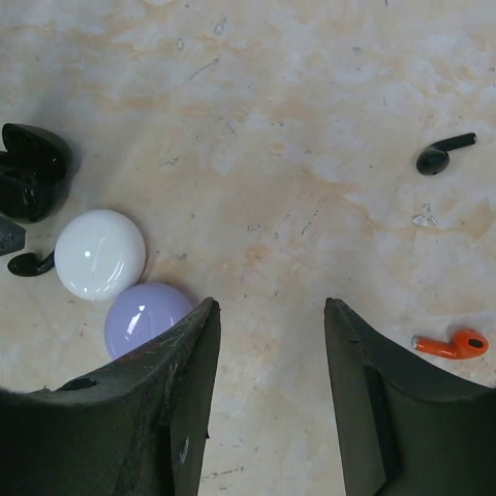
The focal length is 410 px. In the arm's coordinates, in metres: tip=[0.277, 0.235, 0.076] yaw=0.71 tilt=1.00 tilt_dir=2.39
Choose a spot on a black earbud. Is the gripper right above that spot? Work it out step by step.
Black earbud: pixel (433, 160)
Going straight down, the gripper lands at: (296, 304)
Error right in the image ≈ 0.068 m
Error up in the image ≈ 0.068 m
Image right, in the arm's axes = (cos(yaw), sin(yaw)) = (cos(0.71), sin(0.71)) = (0.758, 0.652)
Image up, in the arm's axes = (-sin(yaw), cos(yaw)) = (-0.652, 0.758)
Move = error right × image right + error up × image up = 0.068 × (0.758, 0.652) + 0.068 × (-0.652, 0.758) = (0.007, 0.096) m
New position = tip + move = (0.277, 0.235) + (0.007, 0.096) = (0.284, 0.331) m
Length of the move = √(0.007² + 0.096²) = 0.096 m
Lined up (within 0.02 m)? 0.096 ≥ 0.02, so no
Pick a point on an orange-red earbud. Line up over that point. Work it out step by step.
Orange-red earbud: pixel (467, 343)
Going straight down, the gripper lands at: (296, 304)
Error right in the image ≈ 0.081 m
Error up in the image ≈ -0.017 m
Image right, in the arm's axes = (cos(yaw), sin(yaw)) = (cos(0.71), sin(0.71)) = (0.758, 0.652)
Image up, in the arm's axes = (-sin(yaw), cos(yaw)) = (-0.652, 0.758)
Move = error right × image right + error up × image up = 0.081 × (0.758, 0.652) + (-0.017) × (-0.652, 0.758) = (0.072, 0.040) m
New position = tip + move = (0.277, 0.235) + (0.072, 0.040) = (0.349, 0.275) m
Length of the move = √(0.072² + 0.040²) = 0.082 m
Lined up before moving (within 0.02 m)? 0.082 ≥ 0.02, so no
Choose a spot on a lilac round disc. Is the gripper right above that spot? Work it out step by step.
Lilac round disc: pixel (148, 309)
Going straight down, the gripper lands at: (296, 304)
Error right in the image ≈ -0.072 m
Error up in the image ≈ -0.003 m
Image right, in the arm's axes = (cos(yaw), sin(yaw)) = (cos(0.71), sin(0.71)) = (0.758, 0.652)
Image up, in the arm's axes = (-sin(yaw), cos(yaw)) = (-0.652, 0.758)
Move = error right × image right + error up × image up = -0.072 × (0.758, 0.652) + (-0.003) × (-0.652, 0.758) = (-0.053, -0.049) m
New position = tip + move = (0.277, 0.235) + (-0.053, -0.049) = (0.224, 0.186) m
Length of the move = √((-0.053)² + (-0.049)²) = 0.072 m
Lined up (within 0.02 m)? 0.072 ≥ 0.02, so no
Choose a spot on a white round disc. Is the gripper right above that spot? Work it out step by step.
White round disc: pixel (100, 247)
Going straight down, the gripper lands at: (296, 304)
Error right in the image ≈ -0.099 m
Error up in the image ≈ 0.029 m
Image right, in the arm's axes = (cos(yaw), sin(yaw)) = (cos(0.71), sin(0.71)) = (0.758, 0.652)
Image up, in the arm's axes = (-sin(yaw), cos(yaw)) = (-0.652, 0.758)
Move = error right × image right + error up × image up = -0.099 × (0.758, 0.652) + 0.029 × (-0.652, 0.758) = (-0.094, -0.043) m
New position = tip + move = (0.277, 0.235) + (-0.094, -0.043) = (0.183, 0.192) m
Length of the move = √((-0.094)² + (-0.043)²) = 0.103 m
Lined up (within 0.02 m)? 0.103 ≥ 0.02, so no
